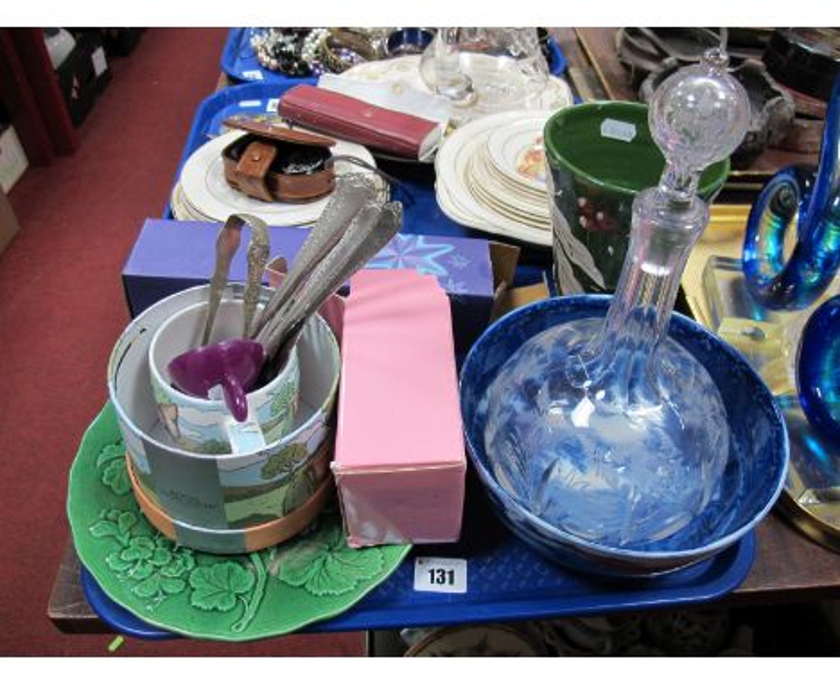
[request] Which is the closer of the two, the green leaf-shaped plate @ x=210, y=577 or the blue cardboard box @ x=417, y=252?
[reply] The green leaf-shaped plate
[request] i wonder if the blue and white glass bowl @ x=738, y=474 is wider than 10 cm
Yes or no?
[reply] Yes
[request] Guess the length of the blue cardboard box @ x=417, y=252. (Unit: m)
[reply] 0.260 m
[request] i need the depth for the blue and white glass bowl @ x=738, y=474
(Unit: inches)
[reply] 29.6 in
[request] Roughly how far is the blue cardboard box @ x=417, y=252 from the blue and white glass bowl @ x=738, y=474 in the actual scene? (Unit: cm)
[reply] 27.6 cm
